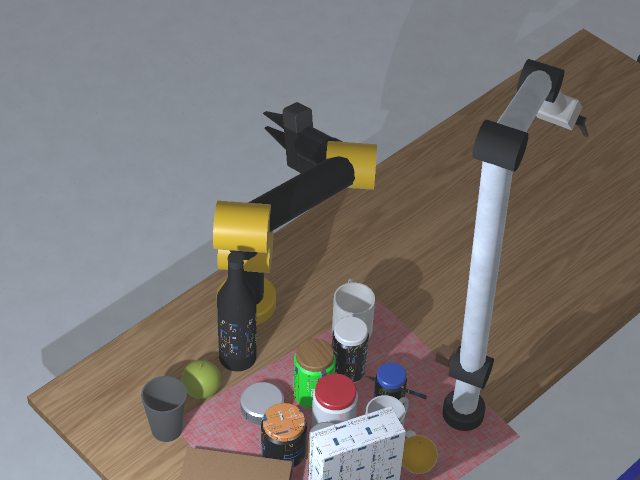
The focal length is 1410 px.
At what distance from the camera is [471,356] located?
8.527 ft

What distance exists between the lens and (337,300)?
2886 mm

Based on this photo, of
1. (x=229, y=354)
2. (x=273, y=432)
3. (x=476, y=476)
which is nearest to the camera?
(x=273, y=432)

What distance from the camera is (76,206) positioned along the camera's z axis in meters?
4.052

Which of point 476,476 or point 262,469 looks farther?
point 476,476

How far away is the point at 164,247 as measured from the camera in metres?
3.955

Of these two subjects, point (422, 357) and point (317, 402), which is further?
point (422, 357)

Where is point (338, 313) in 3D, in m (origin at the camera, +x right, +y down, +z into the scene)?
(0.037, 0.148, 2.843)

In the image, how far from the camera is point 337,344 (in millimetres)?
2751

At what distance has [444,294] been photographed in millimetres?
2996

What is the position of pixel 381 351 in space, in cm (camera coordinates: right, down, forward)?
(12.6, 22.8, 288.6)

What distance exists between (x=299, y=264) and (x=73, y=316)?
971mm

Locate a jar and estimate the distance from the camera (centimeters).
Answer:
(334, 399), 263.0 centimeters

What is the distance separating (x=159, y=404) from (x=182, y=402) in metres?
0.099

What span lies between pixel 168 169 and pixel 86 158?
24.8 centimetres

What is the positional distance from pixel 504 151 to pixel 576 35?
156.3 centimetres

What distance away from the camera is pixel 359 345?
2.747 m

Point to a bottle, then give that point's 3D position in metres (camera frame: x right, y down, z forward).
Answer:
[236, 318], at (-0.160, 0.151, 2.718)

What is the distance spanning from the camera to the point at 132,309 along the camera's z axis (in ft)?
12.468
